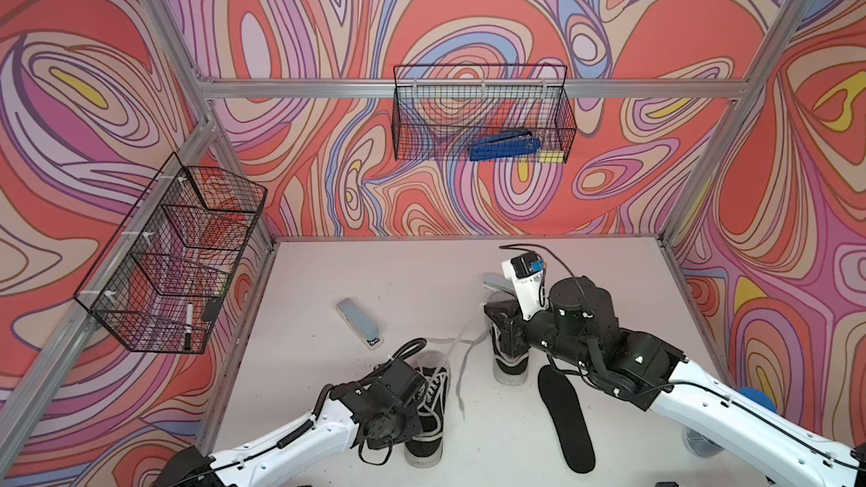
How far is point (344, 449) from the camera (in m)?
0.568
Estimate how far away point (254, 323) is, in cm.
104.8
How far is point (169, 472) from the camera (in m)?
0.428
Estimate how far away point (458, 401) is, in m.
0.913
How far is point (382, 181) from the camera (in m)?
1.127
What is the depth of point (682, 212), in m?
1.182
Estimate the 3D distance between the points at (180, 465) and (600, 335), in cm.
48.3
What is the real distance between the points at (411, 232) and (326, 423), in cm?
78.2
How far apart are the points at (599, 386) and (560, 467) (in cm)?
41.0
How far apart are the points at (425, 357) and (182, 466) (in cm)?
55.5
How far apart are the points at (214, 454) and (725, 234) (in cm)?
111.6
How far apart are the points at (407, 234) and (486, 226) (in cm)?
23.9
